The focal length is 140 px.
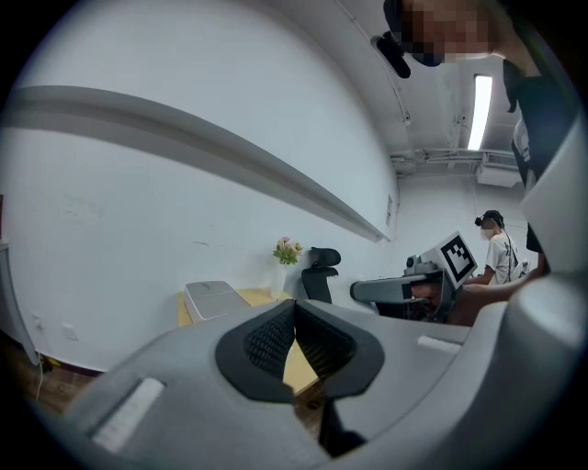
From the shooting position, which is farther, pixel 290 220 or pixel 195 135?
pixel 290 220

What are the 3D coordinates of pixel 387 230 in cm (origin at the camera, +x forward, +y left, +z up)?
(247.1, -182.6, 6.7)

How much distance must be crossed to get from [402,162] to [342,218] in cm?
249.6

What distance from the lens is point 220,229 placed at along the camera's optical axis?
684mm

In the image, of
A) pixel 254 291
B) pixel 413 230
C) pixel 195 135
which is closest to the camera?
pixel 195 135

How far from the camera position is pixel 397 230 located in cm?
298.6

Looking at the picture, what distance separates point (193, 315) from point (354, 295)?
0.562 m

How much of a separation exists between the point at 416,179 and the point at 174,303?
180.37 inches

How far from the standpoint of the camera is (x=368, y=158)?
60.59 inches

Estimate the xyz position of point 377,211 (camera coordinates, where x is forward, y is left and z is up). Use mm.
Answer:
(1882, -1216, 339)

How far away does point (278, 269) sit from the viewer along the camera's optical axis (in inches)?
31.19

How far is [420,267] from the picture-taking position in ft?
0.572

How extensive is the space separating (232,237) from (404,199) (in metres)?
3.883

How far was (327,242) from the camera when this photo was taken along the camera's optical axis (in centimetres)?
135.6

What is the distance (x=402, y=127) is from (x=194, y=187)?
286.7cm

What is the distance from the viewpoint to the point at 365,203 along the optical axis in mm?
1531

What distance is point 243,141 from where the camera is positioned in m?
0.564

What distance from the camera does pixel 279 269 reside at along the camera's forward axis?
791mm

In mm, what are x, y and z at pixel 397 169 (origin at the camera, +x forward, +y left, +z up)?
(2722, -2452, 1571)

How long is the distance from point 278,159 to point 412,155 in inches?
121.07

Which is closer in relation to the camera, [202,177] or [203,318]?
[203,318]

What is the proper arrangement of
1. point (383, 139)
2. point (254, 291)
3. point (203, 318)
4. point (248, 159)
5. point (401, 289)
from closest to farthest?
point (401, 289), point (203, 318), point (248, 159), point (254, 291), point (383, 139)
